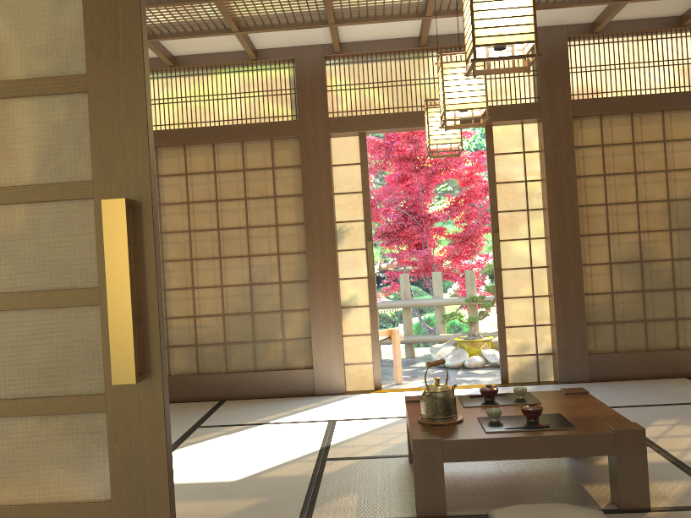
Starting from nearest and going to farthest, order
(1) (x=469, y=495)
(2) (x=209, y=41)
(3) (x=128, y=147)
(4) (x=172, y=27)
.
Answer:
(3) (x=128, y=147), (1) (x=469, y=495), (4) (x=172, y=27), (2) (x=209, y=41)

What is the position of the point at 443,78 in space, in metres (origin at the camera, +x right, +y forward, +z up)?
(0.49, 3.73, 0.90)

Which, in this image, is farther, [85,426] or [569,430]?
[569,430]

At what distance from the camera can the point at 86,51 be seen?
1.25m

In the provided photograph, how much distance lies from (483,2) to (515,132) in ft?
13.3

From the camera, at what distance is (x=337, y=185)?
21.6ft

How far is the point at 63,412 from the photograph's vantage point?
126 centimetres

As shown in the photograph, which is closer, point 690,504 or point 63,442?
point 63,442

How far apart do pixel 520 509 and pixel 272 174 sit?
13.2 feet

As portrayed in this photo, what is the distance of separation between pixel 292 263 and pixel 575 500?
3.57 m

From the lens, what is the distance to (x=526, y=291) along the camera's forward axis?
651 cm

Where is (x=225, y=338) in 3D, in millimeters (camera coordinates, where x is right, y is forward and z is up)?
(-1045, 6514, -691)

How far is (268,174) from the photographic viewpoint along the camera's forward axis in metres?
6.49

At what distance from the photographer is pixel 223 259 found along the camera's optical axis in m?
6.52

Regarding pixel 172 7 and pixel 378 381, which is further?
pixel 378 381

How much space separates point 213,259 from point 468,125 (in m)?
3.30

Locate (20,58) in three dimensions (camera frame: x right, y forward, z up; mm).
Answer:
(-553, 1263, 341)

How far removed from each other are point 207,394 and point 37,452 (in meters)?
5.33

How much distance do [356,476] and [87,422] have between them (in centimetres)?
292

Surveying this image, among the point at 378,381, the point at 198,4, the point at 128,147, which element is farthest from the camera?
the point at 378,381

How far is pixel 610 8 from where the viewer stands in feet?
19.0

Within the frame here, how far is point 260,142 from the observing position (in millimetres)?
6496

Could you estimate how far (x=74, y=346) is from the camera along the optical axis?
1.26m
